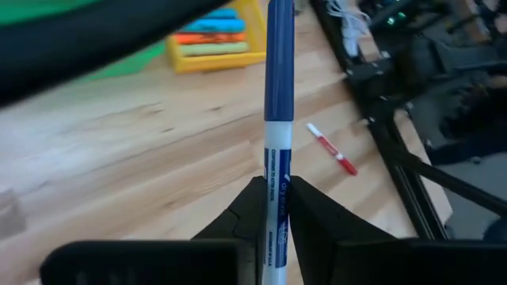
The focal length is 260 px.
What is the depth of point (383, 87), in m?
0.503
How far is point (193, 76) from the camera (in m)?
0.360
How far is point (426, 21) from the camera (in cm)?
236.6
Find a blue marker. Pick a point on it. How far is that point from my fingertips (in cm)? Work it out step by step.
Where the fingertips would meet: pixel (278, 189), depth ≈ 11.0 cm
Blue marker: pixel (278, 94), depth ≈ 10.1 cm
Ahead = object depth − fingertip depth = 10.1 − 11.0 = -0.9 cm
Right of the fingertips ≈ -0.1 cm
Down from the fingertips ≈ -3.9 cm
Straight-line distance = √(ahead² + right² + down²) = √((-0.9)² + (-0.1)² + (-3.9)²) = 4.0 cm
